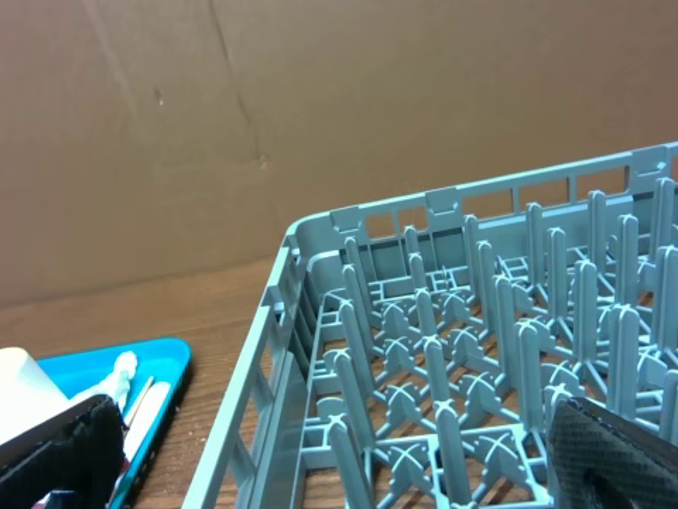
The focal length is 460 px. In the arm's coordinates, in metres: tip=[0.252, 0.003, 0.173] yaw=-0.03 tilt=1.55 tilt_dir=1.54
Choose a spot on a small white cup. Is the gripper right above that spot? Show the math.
Small white cup: pixel (3, 393)
Where the gripper would land: below the image
Error right in the image ≈ -0.294 m
Error up in the image ≈ 0.199 m
Image right, in the arm's axes = (cos(yaw), sin(yaw)) = (cos(-0.03), sin(-0.03)) = (1.000, -0.030)
Image up, in the arm's axes = (-sin(yaw), cos(yaw)) = (0.030, 1.000)
Move = error right × image right + error up × image up = -0.294 × (1.000, -0.030) + 0.199 × (0.030, 1.000) = (-0.288, 0.208) m
New position = tip + move = (0.252, 0.003) + (-0.288, 0.208) = (-0.036, 0.211) m
Length of the move = √((-0.288)² + 0.208²) = 0.355 m
Lined up (within 0.02 m)? 0.355 ≥ 0.02, so no
